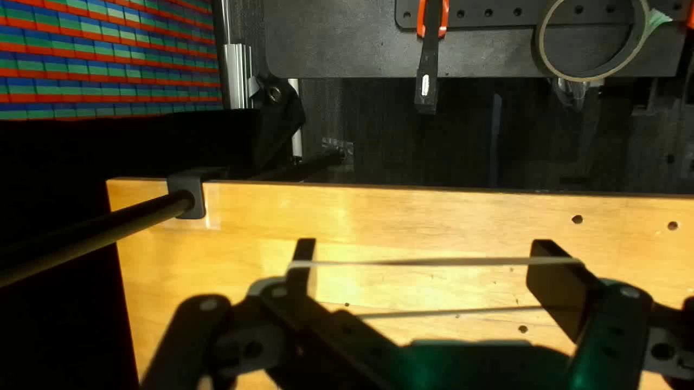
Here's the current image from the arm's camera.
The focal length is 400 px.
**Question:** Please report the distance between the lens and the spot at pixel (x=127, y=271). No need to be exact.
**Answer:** 21 inches

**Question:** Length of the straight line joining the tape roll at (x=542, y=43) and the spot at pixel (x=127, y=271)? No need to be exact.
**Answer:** 24 inches

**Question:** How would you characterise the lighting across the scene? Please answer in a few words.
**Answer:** Uneven, with deep shadows

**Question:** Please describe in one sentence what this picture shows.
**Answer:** The picture shows a gripper with a thin pale band stretched between its fingers above a light wooden board, with a dark work surface holding a roll of tape and a clamp-like tool beyond it, and a multicoloured striped pattern in the upper left corner.

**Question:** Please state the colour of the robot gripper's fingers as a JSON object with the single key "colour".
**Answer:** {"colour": "black"}

